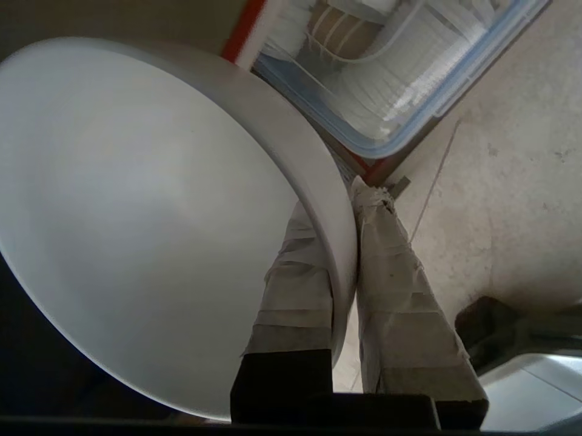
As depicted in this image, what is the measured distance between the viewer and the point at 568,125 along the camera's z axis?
0.526 metres

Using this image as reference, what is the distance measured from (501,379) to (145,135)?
1.602ft

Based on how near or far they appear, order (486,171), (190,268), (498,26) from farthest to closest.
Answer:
(486,171) → (498,26) → (190,268)

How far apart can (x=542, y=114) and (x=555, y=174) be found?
0.297 ft

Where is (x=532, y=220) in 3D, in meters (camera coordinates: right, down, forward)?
(0.382, 0.003, 0.592)

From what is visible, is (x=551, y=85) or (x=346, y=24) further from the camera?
(x=551, y=85)

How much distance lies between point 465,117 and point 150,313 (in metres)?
0.572

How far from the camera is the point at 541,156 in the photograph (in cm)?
55.7

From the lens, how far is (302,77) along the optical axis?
0.416m

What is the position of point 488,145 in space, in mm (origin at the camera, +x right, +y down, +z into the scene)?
(307, -112, 586)

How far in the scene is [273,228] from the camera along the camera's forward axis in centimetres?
14.9

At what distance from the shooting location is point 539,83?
1.721ft

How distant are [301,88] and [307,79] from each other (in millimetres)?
11

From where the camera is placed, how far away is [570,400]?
0.415m

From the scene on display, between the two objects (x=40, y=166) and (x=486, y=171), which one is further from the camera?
(x=486, y=171)

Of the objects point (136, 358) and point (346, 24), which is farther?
point (346, 24)

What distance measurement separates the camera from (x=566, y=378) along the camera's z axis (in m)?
0.409

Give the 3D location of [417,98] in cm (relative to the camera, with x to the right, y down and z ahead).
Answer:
(11.3, -10.7, 34.1)

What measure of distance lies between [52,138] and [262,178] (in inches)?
2.82

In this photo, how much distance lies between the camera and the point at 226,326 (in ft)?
0.503

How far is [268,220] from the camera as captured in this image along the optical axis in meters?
0.150

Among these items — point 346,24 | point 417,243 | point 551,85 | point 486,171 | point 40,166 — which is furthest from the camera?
point 417,243

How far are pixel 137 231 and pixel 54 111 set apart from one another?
0.165ft
